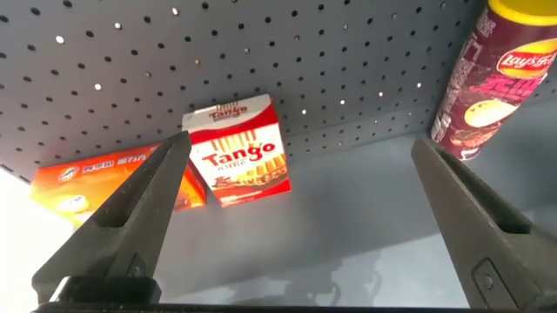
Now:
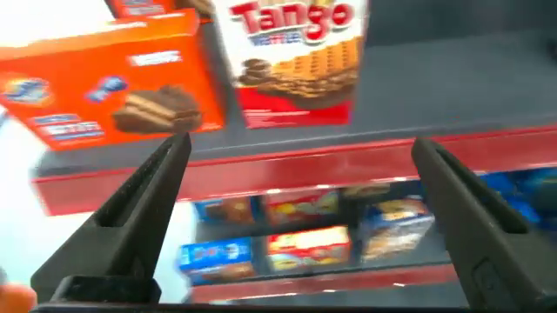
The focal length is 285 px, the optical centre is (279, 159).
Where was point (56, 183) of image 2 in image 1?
out of view
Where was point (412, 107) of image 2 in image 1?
out of view
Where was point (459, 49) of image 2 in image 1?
[426, 257]
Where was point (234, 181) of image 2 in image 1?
out of view
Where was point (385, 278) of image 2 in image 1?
out of view
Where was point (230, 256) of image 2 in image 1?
out of view
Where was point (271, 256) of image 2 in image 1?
out of view
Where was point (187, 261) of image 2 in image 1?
out of view
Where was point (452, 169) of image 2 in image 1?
on the gripper
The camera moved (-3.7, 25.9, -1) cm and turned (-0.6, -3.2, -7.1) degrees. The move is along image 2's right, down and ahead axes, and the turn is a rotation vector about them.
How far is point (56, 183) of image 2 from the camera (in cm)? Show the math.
Same point in image 1: out of view, so can't triangulate
Estimated depth ≈ 27.2 cm
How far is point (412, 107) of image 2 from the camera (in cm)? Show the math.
Same point in image 1: out of view, so can't triangulate
Estimated depth ≈ 27.9 cm
